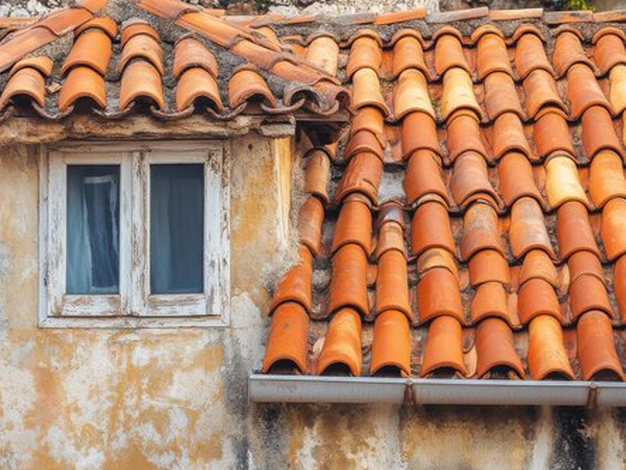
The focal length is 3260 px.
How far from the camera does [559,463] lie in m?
13.3

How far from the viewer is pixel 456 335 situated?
1328 centimetres

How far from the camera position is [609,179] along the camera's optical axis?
14751mm

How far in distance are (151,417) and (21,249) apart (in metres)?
0.93

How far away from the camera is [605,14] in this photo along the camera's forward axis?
17.3 m

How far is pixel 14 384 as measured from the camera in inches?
541

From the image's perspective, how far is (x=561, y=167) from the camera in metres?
15.0

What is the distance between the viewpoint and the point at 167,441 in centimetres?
1360

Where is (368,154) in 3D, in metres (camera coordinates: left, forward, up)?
(-0.26, 15.11, 0.37)

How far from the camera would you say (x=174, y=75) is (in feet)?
45.5

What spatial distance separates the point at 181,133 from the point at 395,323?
1186mm

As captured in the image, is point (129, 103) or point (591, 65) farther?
point (591, 65)

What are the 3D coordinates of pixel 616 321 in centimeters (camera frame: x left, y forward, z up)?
(-126, 1351, -36)

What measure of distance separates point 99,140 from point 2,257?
665mm

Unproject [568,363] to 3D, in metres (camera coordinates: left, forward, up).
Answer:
(-1.03, 13.11, -0.52)

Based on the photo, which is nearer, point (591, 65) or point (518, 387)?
point (518, 387)

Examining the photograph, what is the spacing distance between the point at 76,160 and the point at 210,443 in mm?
1353

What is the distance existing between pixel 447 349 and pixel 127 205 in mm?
1620

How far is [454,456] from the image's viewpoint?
43.7 ft

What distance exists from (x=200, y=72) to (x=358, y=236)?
3.40 feet
